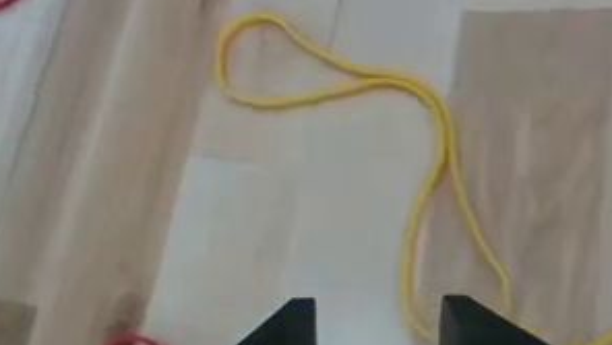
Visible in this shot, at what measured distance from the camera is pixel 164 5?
26.4 centimetres

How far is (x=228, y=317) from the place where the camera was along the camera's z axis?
0.673ft

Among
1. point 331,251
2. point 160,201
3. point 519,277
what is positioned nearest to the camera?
point 519,277

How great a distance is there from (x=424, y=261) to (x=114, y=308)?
4.09 inches

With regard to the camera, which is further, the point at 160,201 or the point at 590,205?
the point at 160,201

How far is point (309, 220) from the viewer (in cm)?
20.7

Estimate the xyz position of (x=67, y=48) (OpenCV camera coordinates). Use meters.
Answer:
(-0.096, -0.049, 0.274)

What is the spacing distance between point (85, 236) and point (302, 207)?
0.267 ft

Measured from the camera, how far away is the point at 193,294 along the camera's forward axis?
21.2cm

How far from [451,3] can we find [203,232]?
0.109m

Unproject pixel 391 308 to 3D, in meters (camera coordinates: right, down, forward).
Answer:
(0.024, 0.039, 0.188)

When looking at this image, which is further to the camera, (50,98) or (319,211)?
(50,98)

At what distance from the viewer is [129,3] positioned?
0.888 ft

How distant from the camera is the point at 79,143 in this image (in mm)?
253

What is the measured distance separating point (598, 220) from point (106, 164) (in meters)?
0.166

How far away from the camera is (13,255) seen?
0.245 m

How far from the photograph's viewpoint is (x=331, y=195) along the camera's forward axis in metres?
0.208

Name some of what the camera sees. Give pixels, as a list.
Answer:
- yellow band (441, 120)
